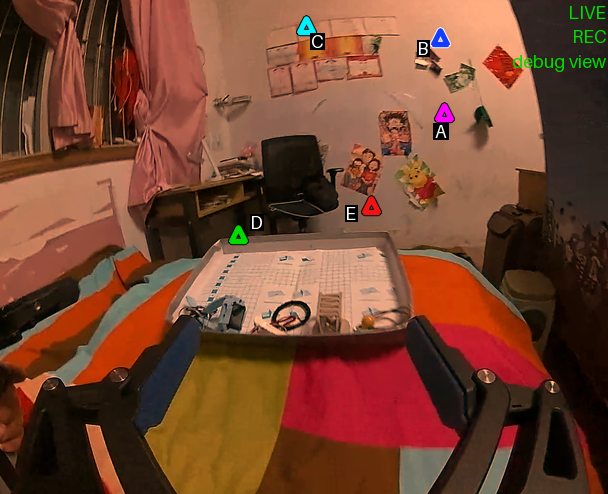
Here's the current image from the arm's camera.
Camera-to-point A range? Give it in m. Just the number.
1.73
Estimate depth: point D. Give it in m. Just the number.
2.33
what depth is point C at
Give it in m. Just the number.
1.73
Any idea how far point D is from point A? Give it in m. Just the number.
2.01
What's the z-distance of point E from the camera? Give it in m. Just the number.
2.11
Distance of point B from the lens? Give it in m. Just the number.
1.51
